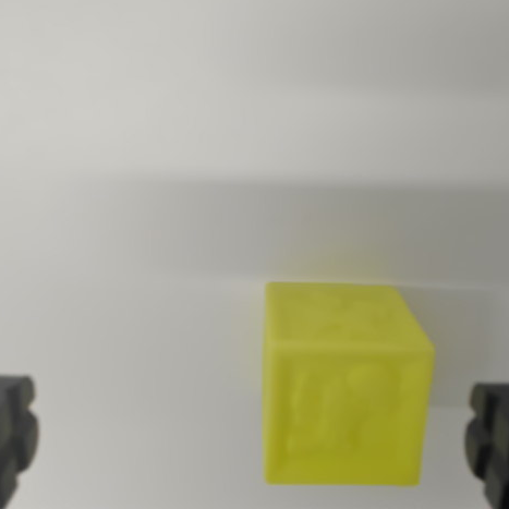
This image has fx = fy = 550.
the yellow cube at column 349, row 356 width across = 5.3 centimetres
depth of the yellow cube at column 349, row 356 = 17.5 centimetres
